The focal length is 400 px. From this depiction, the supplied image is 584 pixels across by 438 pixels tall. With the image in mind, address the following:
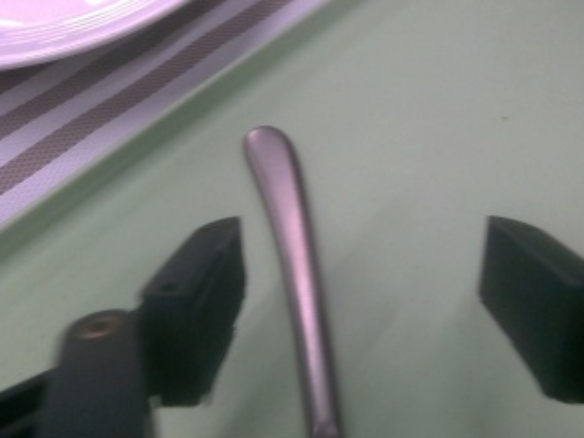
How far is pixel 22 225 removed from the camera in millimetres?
140

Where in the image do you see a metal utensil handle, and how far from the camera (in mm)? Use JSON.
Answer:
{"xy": [291, 239], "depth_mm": 143}

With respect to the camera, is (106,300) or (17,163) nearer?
(106,300)

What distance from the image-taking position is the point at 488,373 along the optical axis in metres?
0.12

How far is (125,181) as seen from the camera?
0.15m

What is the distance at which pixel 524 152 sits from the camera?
155 millimetres

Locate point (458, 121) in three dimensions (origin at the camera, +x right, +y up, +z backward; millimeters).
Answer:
(70, 41, -161)

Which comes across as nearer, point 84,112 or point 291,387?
point 291,387

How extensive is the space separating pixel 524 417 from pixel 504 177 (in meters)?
0.09

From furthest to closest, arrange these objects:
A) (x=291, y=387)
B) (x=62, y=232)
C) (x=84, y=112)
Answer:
(x=84, y=112), (x=62, y=232), (x=291, y=387)

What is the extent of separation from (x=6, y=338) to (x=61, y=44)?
0.330 feet

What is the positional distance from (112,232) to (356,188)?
0.09 meters

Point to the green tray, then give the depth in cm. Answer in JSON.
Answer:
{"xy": [506, 101], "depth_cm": 16.5}

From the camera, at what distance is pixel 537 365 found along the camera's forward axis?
72 millimetres

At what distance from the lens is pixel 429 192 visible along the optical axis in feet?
0.49

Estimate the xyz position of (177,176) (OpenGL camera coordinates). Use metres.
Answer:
(-0.043, 0.016, -0.154)

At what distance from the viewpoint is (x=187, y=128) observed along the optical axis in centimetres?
15.9

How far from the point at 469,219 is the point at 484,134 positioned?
4.1 cm

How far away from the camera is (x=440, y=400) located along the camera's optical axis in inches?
4.76
